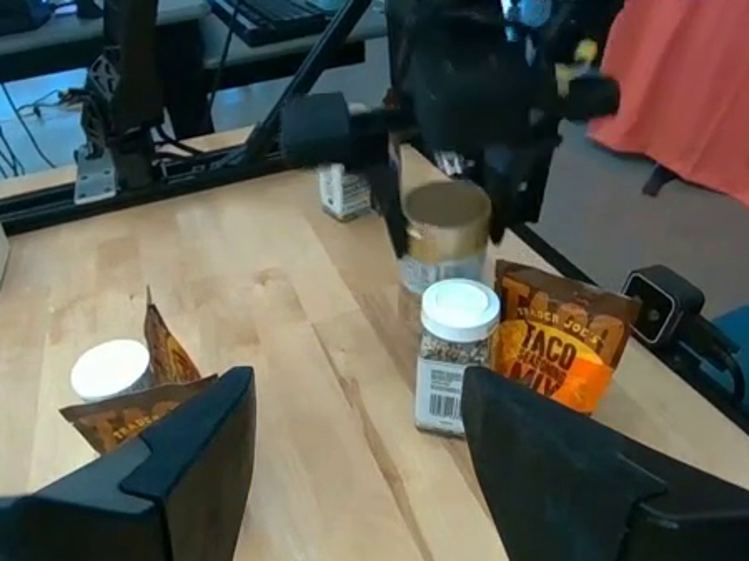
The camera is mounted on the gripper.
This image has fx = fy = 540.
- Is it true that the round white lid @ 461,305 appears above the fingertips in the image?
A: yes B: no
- A
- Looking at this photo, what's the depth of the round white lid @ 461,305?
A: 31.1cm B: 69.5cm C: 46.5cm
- A
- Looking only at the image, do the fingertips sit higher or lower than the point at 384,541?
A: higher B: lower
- A
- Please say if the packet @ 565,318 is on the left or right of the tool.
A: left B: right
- B
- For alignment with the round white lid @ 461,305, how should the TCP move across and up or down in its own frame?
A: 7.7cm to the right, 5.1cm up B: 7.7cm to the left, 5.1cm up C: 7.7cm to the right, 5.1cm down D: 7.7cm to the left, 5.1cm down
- C
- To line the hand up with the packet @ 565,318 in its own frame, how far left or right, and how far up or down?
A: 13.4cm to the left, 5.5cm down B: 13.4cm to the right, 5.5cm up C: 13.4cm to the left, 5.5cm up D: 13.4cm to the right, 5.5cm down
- D
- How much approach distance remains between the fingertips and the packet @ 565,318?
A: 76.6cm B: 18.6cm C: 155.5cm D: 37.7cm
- B
